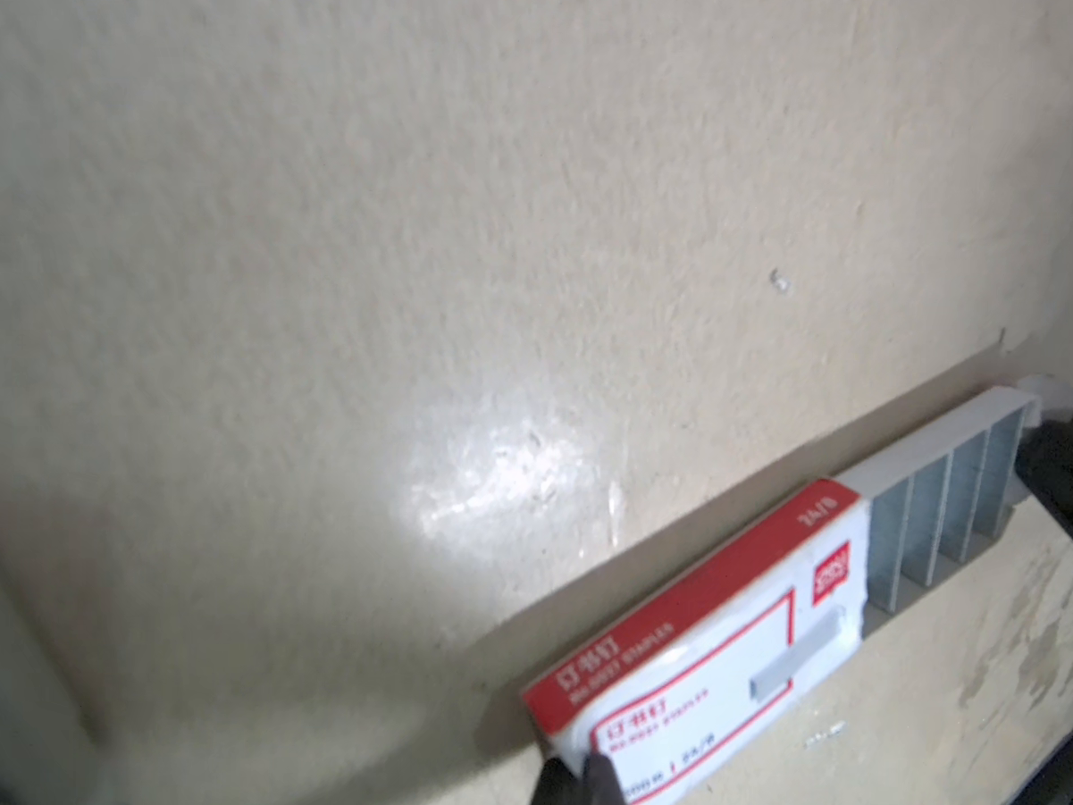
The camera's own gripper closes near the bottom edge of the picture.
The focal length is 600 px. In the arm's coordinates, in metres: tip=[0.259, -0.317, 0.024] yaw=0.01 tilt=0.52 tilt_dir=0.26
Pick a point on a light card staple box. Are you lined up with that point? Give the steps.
Light card staple box: pixel (691, 672)
Spot straight below the gripper: (538, 739)
Error right in the image: about 0.021 m
Error up in the image: about 0.015 m
Image right, in the arm's axes = (cos(yaw), sin(yaw)) = (cos(0.01), sin(0.01)) = (1.000, 0.010)
Image up, in the arm's axes = (-sin(yaw), cos(yaw)) = (-0.010, 1.000)
Move = error right * image right + error up * image up = 0.021 * (1.000, 0.010) + 0.015 * (-0.010, 1.000) = (0.021, 0.015) m
New position = tip + move = (0.259, -0.317) + (0.021, 0.015) = (0.280, -0.302) m
Distance to move = sqrt(0.021^2 + 0.015^2) = 0.026 m
Lined up (within 0.02 m)? 0.026 >= 0.02, so no
